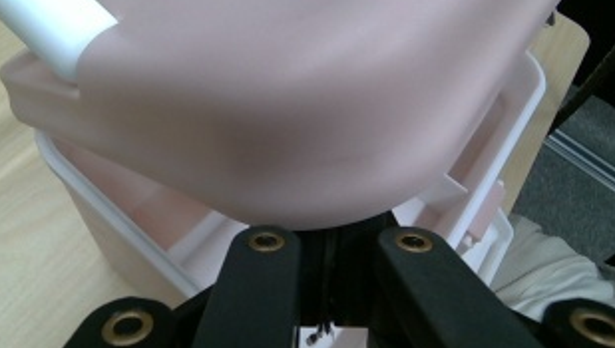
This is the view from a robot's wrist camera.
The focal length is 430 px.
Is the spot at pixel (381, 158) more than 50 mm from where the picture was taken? yes
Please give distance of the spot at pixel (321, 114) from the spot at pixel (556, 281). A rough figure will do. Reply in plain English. About 412 mm apart.
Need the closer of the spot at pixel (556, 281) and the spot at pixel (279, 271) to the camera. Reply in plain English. That would be the spot at pixel (279, 271).
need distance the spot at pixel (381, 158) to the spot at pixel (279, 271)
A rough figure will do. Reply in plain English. Around 28 mm, point to point.
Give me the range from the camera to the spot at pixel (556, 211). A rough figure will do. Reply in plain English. The spot at pixel (556, 211) sits about 1271 mm away.
